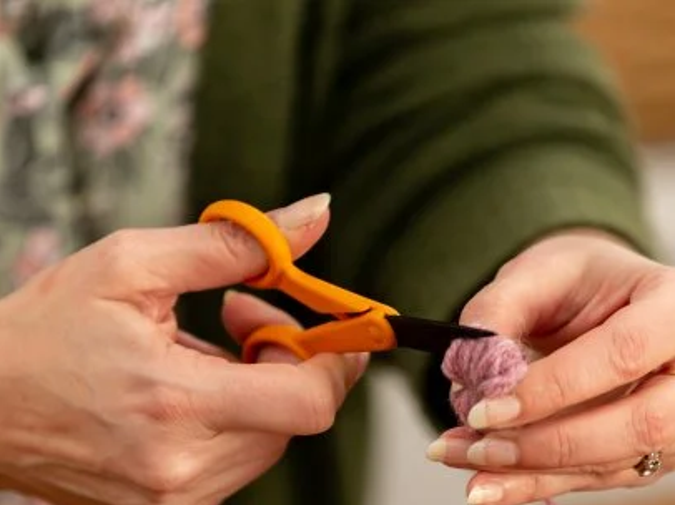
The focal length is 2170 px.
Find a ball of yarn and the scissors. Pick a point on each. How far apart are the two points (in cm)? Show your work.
Ball of yarn: pixel (482, 369), depth ≈ 65.9 cm
Scissors: pixel (330, 299), depth ≈ 68.5 cm
Difference across the image ≈ 5.3 cm
Depth difference = 68.5 − 65.9 = 2.6 cm
Distance = √(difference across the image² + depth difference²) = √(5.3² + 2.6²) = 5.9 cm
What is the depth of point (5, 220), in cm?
84.4
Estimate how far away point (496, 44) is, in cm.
86.5
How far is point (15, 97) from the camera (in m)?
0.823
